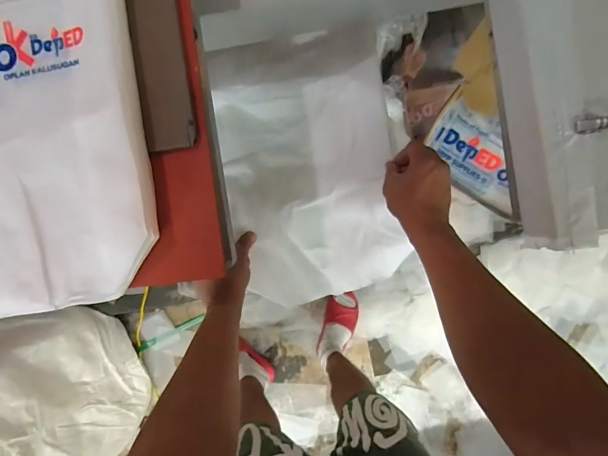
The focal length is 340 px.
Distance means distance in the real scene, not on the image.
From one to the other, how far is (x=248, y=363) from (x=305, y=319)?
0.803 ft

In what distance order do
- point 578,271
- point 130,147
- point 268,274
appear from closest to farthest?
1. point 130,147
2. point 268,274
3. point 578,271

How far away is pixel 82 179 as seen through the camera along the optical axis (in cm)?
29.6

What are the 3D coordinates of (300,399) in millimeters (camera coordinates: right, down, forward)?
(-11, 626, 1248)

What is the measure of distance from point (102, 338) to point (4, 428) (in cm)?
31.1

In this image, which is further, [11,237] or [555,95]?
[11,237]

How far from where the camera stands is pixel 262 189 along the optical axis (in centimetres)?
55.3

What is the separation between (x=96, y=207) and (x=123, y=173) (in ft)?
0.130

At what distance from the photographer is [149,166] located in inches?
12.15

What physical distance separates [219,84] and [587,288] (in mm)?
1313

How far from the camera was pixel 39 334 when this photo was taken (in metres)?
1.089

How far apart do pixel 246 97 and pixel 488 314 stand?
1.515ft

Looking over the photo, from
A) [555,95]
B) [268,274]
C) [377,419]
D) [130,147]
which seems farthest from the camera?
[377,419]

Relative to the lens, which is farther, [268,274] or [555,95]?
[268,274]

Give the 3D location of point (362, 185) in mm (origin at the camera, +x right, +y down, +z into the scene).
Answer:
(91, -67, 534)

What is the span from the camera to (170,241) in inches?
12.45

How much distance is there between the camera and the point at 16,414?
36.90 inches

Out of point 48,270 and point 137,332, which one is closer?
point 48,270

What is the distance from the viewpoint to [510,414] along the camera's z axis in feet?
0.933

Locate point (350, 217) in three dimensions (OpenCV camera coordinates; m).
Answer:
(0.074, -0.017, 0.546)

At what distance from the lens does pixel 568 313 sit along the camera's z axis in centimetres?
119.2

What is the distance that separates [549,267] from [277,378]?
1.003 meters

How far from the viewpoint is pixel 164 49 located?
1.016 ft
